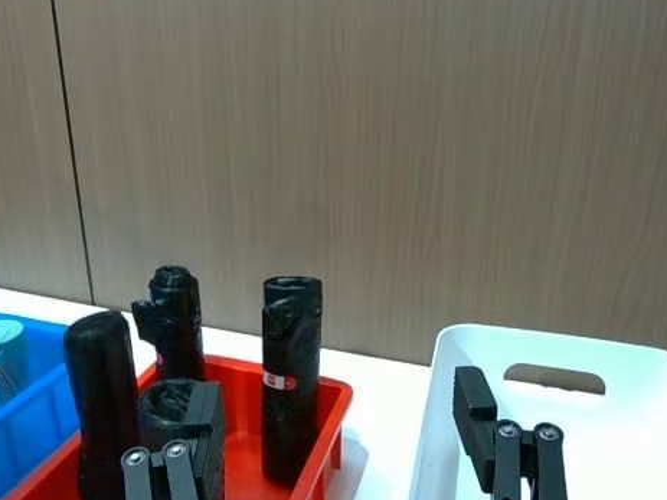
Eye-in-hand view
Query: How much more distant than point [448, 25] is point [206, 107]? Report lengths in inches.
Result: ~3.9 in
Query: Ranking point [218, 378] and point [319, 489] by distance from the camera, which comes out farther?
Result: Point [218, 378]
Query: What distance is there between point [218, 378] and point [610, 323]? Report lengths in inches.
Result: ~14.7 in
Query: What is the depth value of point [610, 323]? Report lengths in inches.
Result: ~21.9 in
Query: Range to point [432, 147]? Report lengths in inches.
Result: ~21.4 in
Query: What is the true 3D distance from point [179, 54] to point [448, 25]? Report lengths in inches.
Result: ~11.1 in
